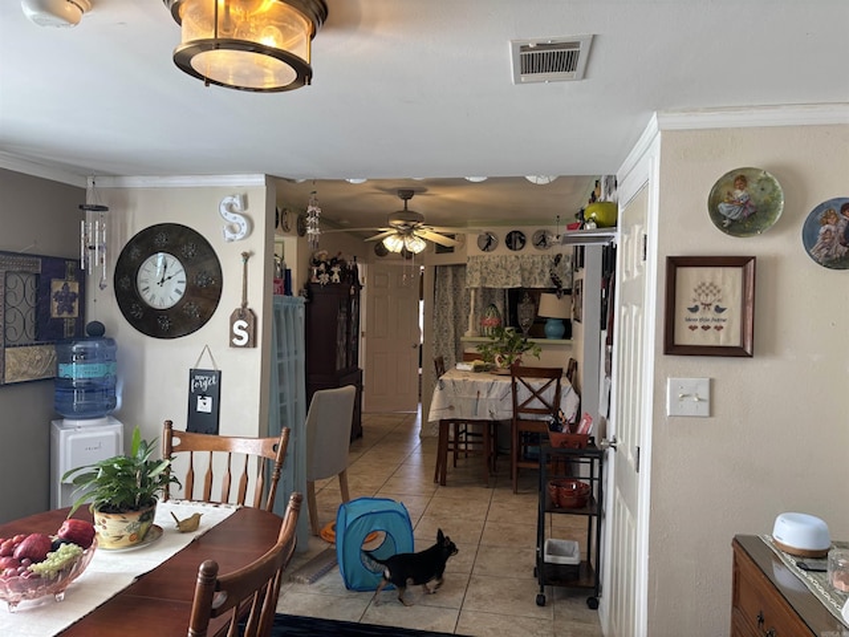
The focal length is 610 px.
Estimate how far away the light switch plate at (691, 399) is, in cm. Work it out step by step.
Edge pixels: (666, 396), (710, 396)
True size: about 14.5 cm
Size in pixels = 710 - 666 = 44 px
Depth = focal length * true size / size in pixels = 610 * 14.5 / 44 = 201.0 cm
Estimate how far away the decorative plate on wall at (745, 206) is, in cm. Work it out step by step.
Edge pixels: (706, 202), (784, 202)
True size: about 24.6 cm
Size in pixels = 784 - 706 = 78 px
Depth = focal length * true size / size in pixels = 610 * 24.6 / 78 = 192.4 cm
